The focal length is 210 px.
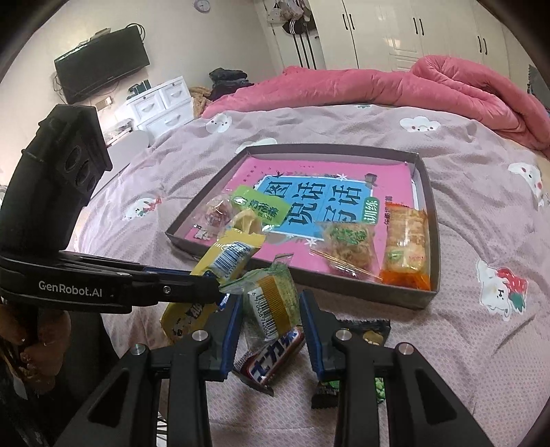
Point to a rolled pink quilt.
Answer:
(447, 86)

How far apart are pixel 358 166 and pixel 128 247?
40.2 cm

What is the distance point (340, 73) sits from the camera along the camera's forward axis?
56.7 centimetres

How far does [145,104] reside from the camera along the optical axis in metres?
1.07

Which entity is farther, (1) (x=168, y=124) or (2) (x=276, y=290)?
(1) (x=168, y=124)

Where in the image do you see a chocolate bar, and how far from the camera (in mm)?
(275, 358), 141 mm

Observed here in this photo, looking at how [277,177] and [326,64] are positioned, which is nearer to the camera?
[277,177]

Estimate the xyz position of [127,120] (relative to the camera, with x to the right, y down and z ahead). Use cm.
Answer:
(-102.6, -84.9, 105.2)

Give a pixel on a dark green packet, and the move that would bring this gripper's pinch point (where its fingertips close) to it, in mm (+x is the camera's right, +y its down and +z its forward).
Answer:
(371, 330), offset (75, 32, 9)

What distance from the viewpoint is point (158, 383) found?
0.199 feet

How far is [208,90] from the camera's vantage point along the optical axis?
1.51 meters

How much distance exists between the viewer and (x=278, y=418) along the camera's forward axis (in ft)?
0.38

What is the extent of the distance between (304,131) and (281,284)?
1.325ft

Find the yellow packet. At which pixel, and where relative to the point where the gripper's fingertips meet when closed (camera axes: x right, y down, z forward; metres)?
(227, 261), offset (-0.033, -0.022, 0.017)

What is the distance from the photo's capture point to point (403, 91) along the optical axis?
1.496 feet

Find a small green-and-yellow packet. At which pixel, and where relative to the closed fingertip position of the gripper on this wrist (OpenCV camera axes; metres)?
[275,299], offset (0.000, -0.005, -0.019)

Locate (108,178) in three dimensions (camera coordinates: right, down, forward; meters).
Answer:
(-1.058, -0.401, 1.017)

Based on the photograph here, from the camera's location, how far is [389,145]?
0.30 metres

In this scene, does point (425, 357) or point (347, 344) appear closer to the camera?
point (347, 344)

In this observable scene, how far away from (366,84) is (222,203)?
649 millimetres

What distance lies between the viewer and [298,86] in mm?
608

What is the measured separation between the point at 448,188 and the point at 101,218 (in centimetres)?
70.8
